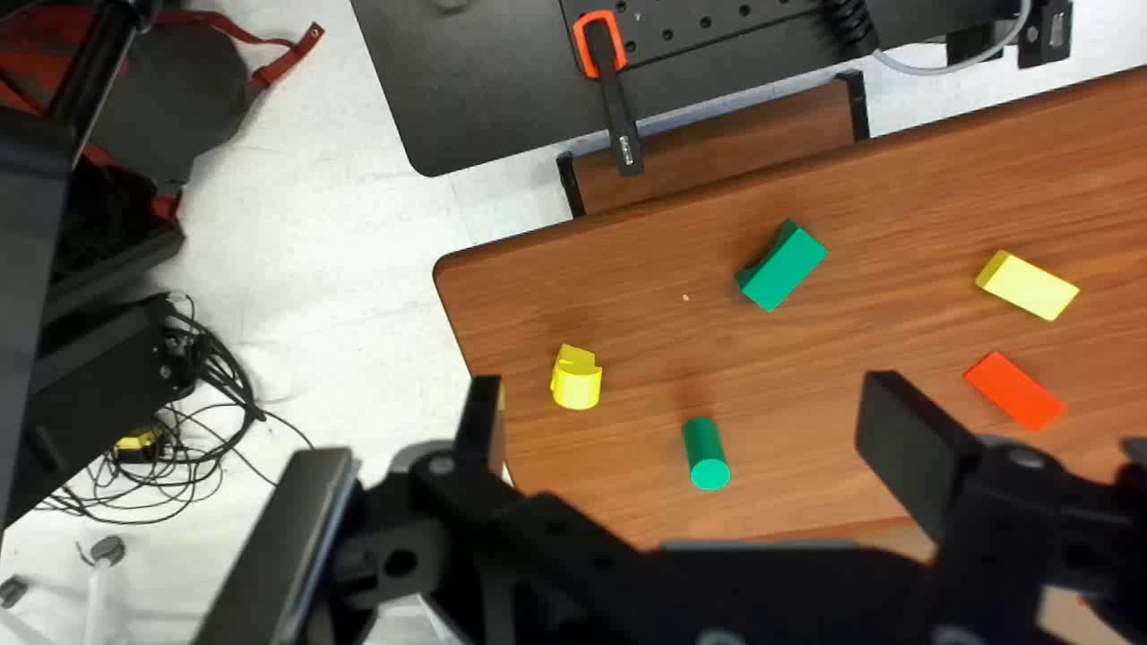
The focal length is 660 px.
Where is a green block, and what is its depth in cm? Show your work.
Location: (766, 280)
Opposite edges: (751, 299), (808, 235)
Apparent span = sqrt((808 - 751)^2 + (299 - 235)^2) = 86 px
True span: about 6.3 cm
Distance = focal length * true span / apparent span = 660 * 6.3 / 86 = 48.3 cm
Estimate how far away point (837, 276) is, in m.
0.51
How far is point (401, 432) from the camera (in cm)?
162.2
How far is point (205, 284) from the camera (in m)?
1.50
